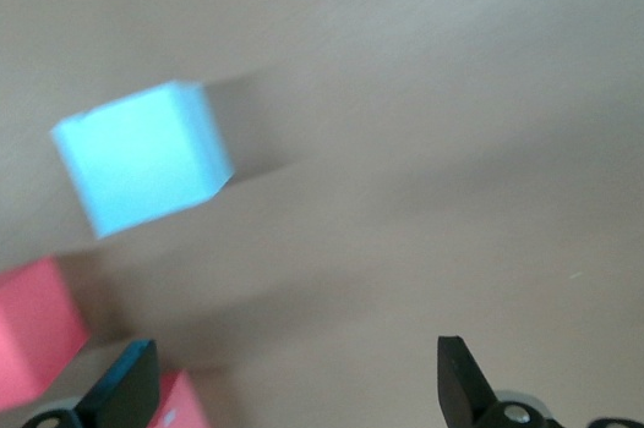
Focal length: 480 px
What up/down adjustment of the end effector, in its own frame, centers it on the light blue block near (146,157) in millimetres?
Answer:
up 60
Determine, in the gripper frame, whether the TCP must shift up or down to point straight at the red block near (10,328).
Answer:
down
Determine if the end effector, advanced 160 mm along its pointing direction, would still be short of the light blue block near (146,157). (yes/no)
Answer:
no
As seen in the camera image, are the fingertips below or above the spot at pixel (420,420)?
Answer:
above
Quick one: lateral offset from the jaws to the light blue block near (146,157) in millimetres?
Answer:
left 79
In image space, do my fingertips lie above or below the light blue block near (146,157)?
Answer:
below
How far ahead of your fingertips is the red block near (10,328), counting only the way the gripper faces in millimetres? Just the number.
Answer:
76
